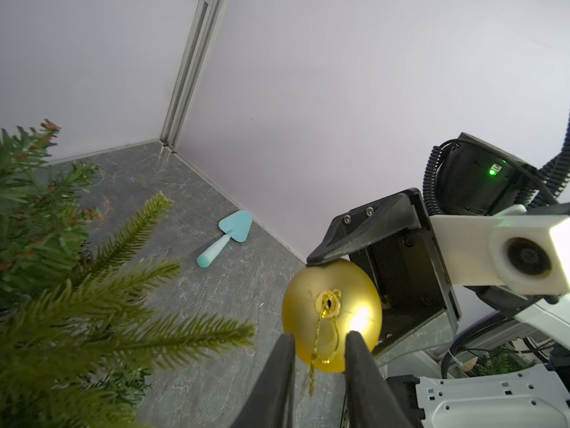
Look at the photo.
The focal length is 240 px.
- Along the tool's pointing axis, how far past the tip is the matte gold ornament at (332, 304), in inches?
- 0.8 inches.
